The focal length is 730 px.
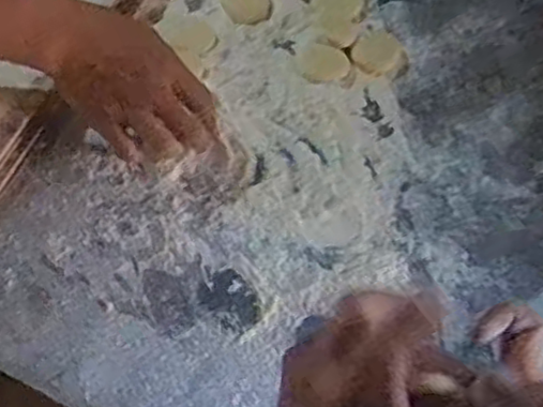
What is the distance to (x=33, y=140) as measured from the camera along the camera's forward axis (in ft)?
2.064

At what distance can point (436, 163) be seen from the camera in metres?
0.704

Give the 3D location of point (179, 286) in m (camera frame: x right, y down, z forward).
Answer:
(-0.076, 0.068, 0.595)

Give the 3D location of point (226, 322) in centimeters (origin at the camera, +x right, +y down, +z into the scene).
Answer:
(-3.7, 9.6, 58.6)

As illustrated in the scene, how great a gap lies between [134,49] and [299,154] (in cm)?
17.9

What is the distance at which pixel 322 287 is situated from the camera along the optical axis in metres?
0.617

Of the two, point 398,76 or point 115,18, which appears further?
point 398,76

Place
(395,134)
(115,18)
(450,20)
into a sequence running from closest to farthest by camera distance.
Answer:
(115,18)
(395,134)
(450,20)

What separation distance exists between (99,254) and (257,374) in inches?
6.42

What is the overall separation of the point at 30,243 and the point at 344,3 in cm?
41.1

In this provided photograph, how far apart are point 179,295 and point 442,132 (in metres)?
0.294

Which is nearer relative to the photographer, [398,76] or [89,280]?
[89,280]

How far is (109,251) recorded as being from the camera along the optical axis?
60.2 centimetres

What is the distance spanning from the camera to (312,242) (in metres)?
0.639

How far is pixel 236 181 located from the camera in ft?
2.164

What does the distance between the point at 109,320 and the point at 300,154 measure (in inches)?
9.16

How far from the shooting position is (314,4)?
78.5 centimetres

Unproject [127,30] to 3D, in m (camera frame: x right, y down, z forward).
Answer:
(-0.116, -0.138, 0.587)

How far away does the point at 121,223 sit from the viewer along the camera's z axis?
617mm

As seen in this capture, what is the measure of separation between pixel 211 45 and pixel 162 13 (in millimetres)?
59

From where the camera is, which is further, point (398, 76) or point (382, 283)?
point (398, 76)

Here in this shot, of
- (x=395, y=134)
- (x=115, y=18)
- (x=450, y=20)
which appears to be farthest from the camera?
(x=450, y=20)

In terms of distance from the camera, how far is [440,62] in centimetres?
76.2
